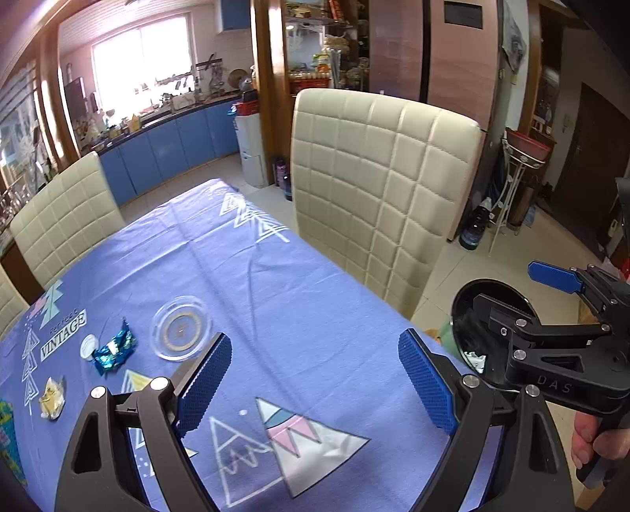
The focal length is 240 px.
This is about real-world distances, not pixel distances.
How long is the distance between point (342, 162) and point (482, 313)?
402 mm

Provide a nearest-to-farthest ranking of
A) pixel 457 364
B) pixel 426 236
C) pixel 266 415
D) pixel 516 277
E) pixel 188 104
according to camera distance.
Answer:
pixel 266 415 → pixel 457 364 → pixel 426 236 → pixel 516 277 → pixel 188 104

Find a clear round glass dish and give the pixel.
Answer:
(182, 327)

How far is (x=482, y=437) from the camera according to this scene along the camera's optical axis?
44mm

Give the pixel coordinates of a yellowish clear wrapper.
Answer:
(52, 396)

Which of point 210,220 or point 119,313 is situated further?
point 210,220

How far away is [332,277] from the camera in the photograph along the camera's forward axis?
0.314 m

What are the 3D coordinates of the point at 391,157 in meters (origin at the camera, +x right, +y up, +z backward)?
(0.128, 0.185, -0.361)

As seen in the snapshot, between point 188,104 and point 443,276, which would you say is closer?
point 443,276

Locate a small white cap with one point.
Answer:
(89, 347)

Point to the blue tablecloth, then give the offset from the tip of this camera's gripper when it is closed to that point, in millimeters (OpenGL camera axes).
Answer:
(276, 315), offset (-45, -21, -146)

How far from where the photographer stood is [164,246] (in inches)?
14.66

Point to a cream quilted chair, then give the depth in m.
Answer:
(378, 196), 0.421 m

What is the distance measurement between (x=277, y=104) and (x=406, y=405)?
1.916 metres

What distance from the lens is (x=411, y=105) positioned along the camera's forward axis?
299mm

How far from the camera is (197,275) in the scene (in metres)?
0.324

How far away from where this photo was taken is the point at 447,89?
888 millimetres

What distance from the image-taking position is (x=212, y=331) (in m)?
0.261

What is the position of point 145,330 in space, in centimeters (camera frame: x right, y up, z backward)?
(-22.7, -8.4, -26.0)

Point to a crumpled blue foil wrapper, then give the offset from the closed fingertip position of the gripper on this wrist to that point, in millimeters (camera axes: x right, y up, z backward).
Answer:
[115, 352], offset (-249, -71, -82)

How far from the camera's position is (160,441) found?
0.044 meters

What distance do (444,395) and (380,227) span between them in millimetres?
407

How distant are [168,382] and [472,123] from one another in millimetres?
402
